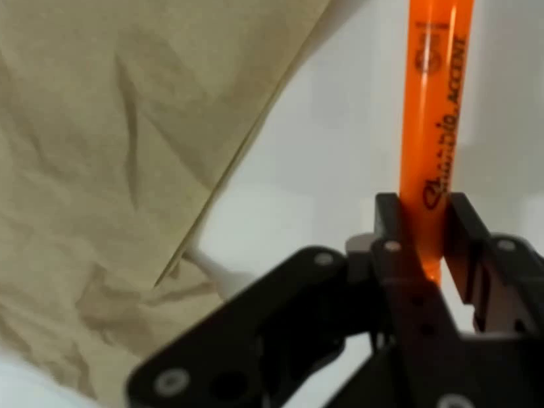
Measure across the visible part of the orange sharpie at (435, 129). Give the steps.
True size ≈ 1.6 cm
Endpoints: (402, 127), (457, 131)
Size in the image = sqrt((457 - 402)^2 + (131 - 127)^2) = 55 px
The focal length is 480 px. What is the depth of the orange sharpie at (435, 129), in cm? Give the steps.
Distance = focal length * true size / size in the image = 480 * 1.6 / 55 = 14.0 cm
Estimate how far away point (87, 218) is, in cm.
20.3
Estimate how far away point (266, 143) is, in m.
0.191
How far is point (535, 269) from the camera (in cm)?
11.6
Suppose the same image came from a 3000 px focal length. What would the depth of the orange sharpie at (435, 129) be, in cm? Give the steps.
Distance = focal length * true size / size in the image = 3000 * 1.6 / 55 = 87.3 cm
